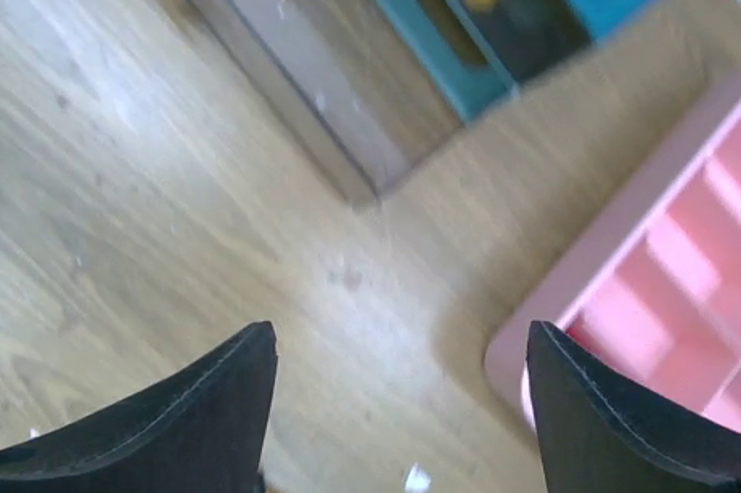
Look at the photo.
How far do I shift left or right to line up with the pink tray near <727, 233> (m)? My estimate is 0.205 m to the right.
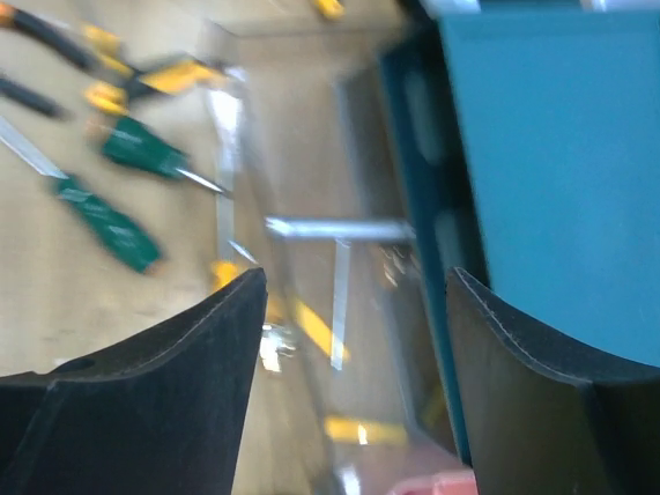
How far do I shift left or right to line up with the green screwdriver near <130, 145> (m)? My estimate is 0.156 m to the left.
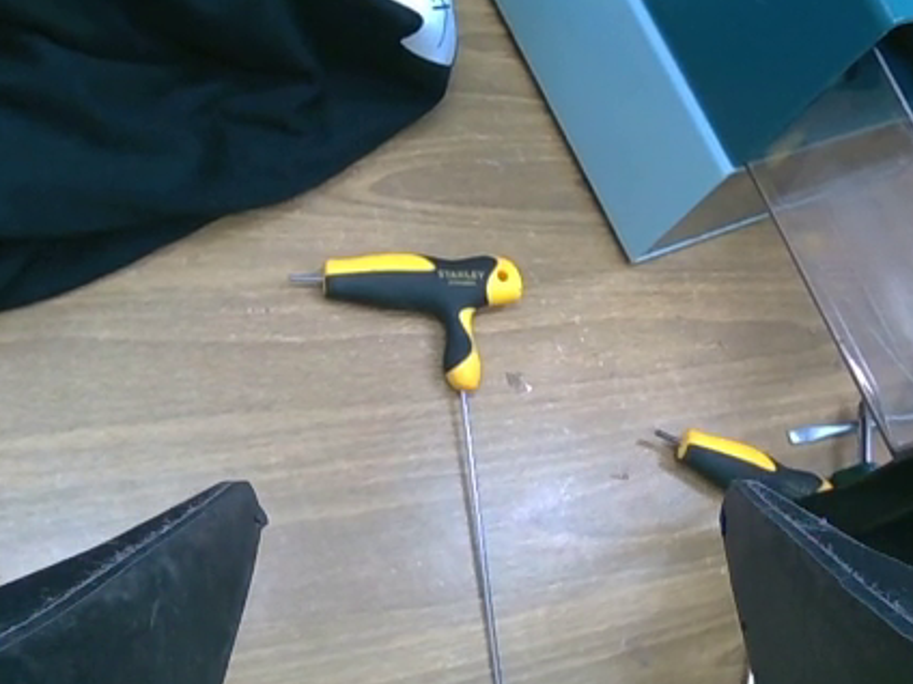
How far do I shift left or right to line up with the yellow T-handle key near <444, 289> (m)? My estimate is 0.023 m to the left.
